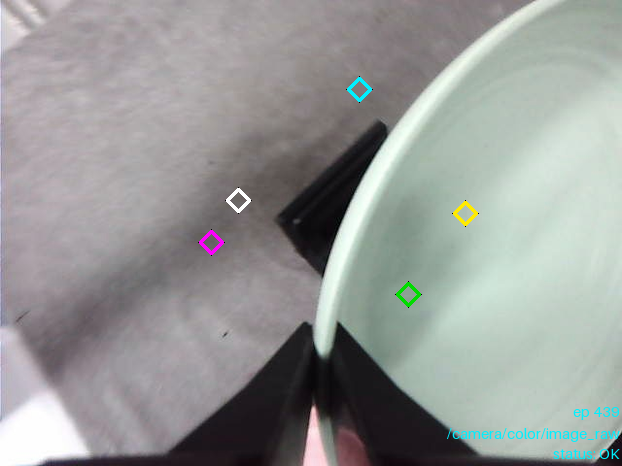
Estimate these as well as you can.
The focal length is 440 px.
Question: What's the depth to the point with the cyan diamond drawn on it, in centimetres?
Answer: 45.5 cm, roughly.

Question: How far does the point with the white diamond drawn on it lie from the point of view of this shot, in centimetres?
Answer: Depth: 43.6 cm.

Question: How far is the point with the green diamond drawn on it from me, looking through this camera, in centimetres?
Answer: Looks like 15.9 cm.

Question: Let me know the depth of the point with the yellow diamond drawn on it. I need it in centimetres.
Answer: The depth is 15.6 cm.

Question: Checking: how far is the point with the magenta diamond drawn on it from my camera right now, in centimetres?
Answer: The point with the magenta diamond drawn on it sits about 42.5 cm away.

